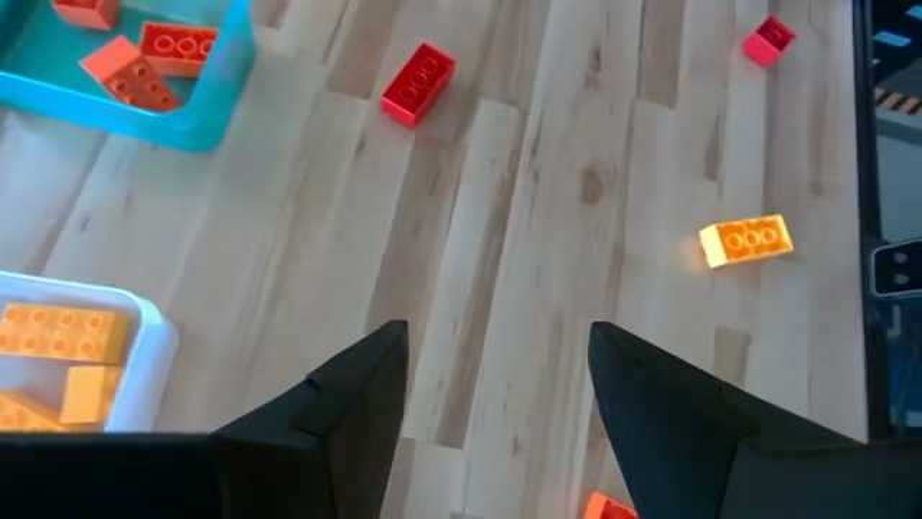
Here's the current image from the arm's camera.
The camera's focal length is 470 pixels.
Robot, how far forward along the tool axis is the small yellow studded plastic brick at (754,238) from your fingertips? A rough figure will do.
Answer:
approximately 264 millimetres
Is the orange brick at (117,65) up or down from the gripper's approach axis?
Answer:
up
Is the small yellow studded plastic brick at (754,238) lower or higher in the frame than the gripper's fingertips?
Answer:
higher
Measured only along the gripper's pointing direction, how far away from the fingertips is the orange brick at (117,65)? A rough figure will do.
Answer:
approximately 224 millimetres
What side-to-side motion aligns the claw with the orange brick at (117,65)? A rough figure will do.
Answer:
233 millimetres left
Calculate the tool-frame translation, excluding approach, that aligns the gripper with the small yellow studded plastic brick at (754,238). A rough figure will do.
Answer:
224 millimetres right, 53 millimetres down
